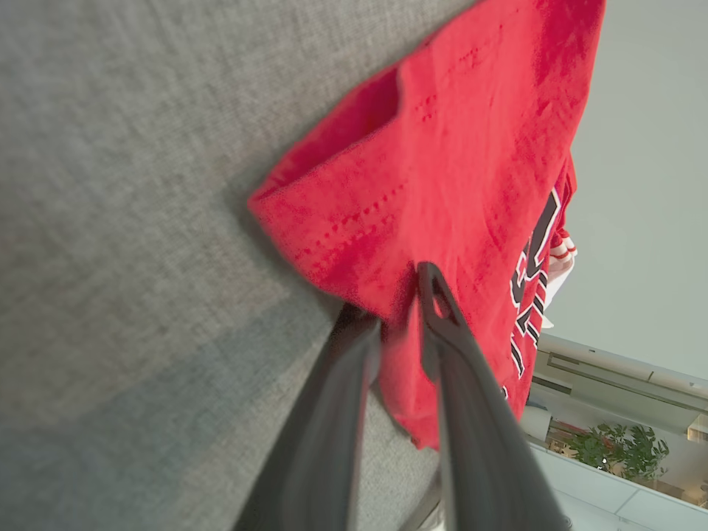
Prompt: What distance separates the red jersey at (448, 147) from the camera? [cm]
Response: 11.2

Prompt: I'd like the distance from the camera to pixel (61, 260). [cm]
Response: 5.4

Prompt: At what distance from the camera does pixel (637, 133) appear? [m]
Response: 0.510

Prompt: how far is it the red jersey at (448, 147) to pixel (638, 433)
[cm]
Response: 483.0

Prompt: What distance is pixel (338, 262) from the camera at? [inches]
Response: 3.3

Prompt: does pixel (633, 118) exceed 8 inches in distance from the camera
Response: Yes.

